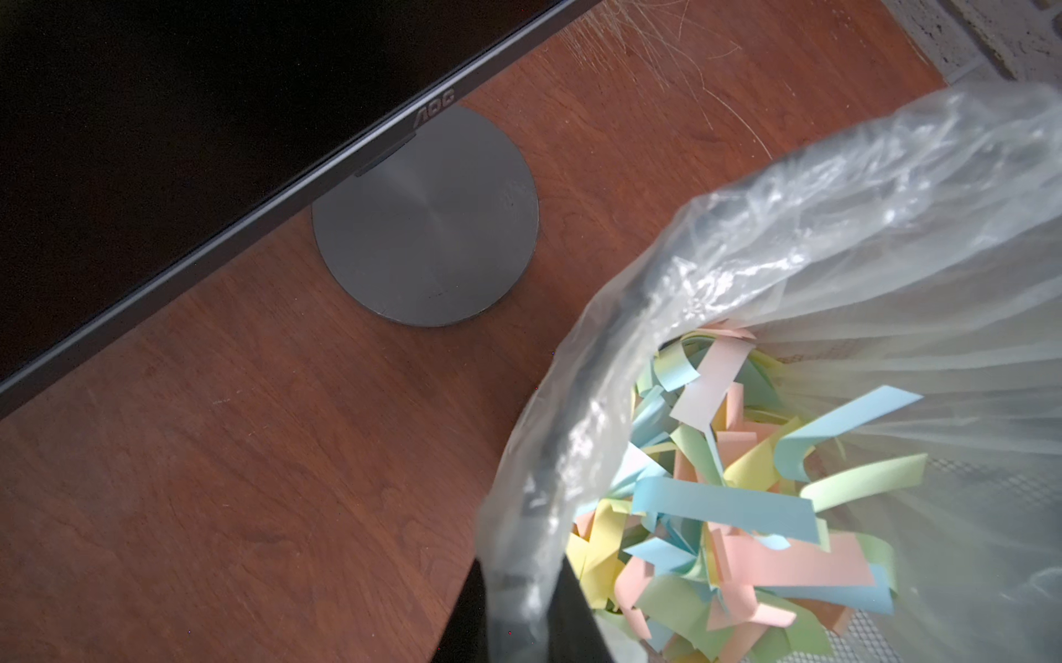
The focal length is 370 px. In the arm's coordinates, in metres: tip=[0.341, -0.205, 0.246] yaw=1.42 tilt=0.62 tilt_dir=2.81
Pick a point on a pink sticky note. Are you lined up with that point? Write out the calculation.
Pink sticky note: pixel (698, 404)
Going straight down, the gripper lands at: (526, 545)
Offset right in the image ≈ 0.106 m
Offset up in the image ≈ 0.029 m
Image right, in the arm's axes = (cos(yaw), sin(yaw)) = (cos(1.42), sin(1.42)) = (0.150, 0.989)
Image up, in the arm's axes = (-sin(yaw), cos(yaw)) = (-0.989, 0.150)
Move = offset right * image right + offset up * image up = 0.106 * (0.150, 0.989) + 0.029 * (-0.989, 0.150) = (-0.013, 0.109) m
Goal = tip + move = (0.341, -0.205) + (-0.013, 0.109) = (0.328, -0.096) m
Length of the move = sqrt((-0.013)^2 + 0.109^2) = 0.110 m
Lined up (within 0.02 m)? 0.110 >= 0.02, so no
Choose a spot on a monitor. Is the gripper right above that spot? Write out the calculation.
Monitor: pixel (186, 118)
Going straight down, the gripper lands at: (526, 545)
Offset right in the image ≈ -0.108 m
Offset up in the image ≈ 0.118 m
Image right, in the arm's axes = (cos(yaw), sin(yaw)) = (cos(1.42), sin(1.42)) = (0.150, 0.989)
Image up, in the arm's axes = (-sin(yaw), cos(yaw)) = (-0.989, 0.150)
Move = offset right * image right + offset up * image up = -0.108 * (0.150, 0.989) + 0.118 * (-0.989, 0.150) = (-0.133, -0.089) m
Goal = tip + move = (0.341, -0.205) + (-0.133, -0.089) = (0.208, -0.294) m
Length of the move = sqrt((-0.133)^2 + (-0.089)^2) = 0.160 m
Lined up (within 0.02 m)? 0.160 >= 0.02, so no
